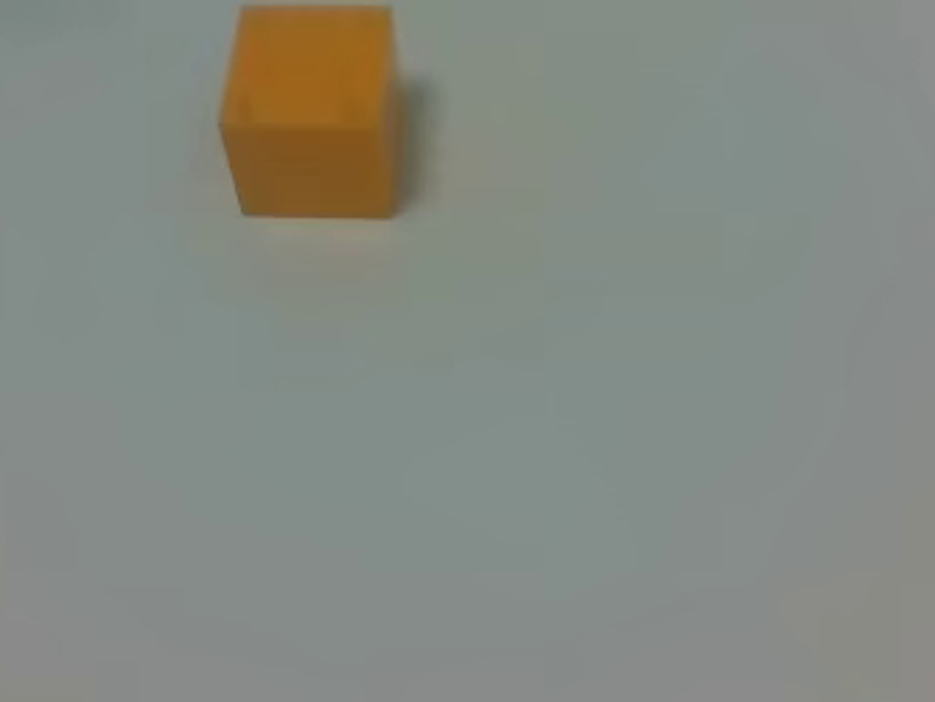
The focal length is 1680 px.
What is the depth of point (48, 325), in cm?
42.6
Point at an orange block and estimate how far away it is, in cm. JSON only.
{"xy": [312, 110], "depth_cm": 41.0}
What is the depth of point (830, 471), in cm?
38.3
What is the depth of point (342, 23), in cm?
42.5
